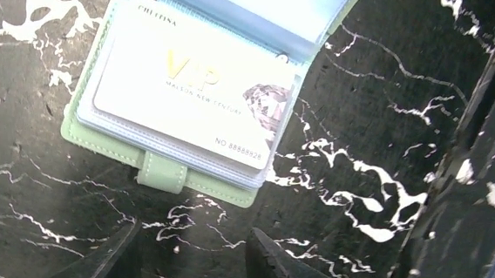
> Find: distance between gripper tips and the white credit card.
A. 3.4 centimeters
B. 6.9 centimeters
B
